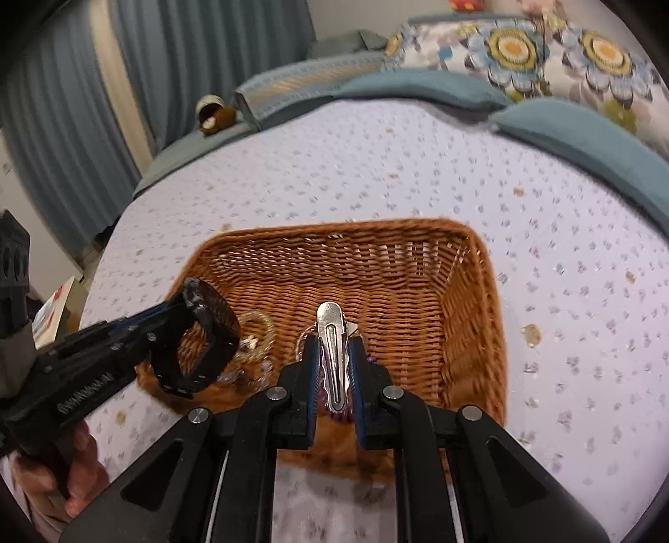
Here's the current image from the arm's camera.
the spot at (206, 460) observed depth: 0.052 meters
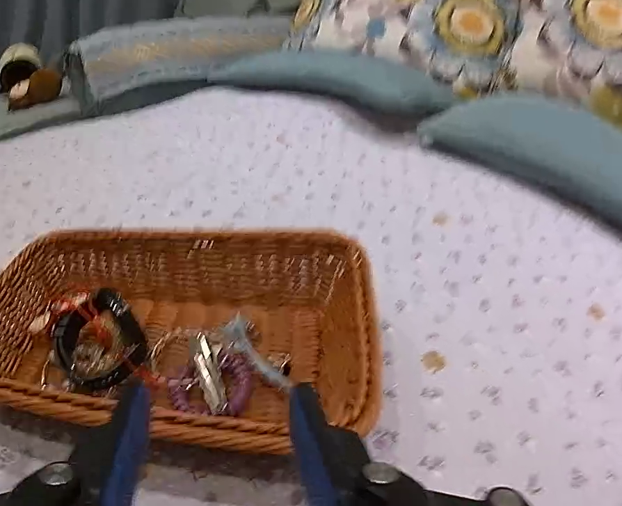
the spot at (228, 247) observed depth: 0.339 meters
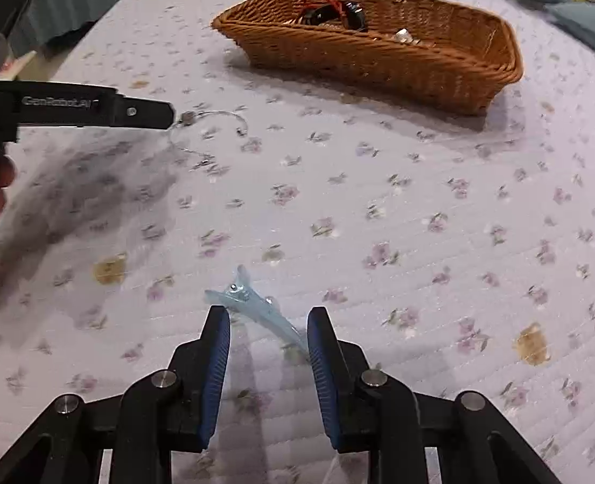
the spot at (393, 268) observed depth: 0.164 meters
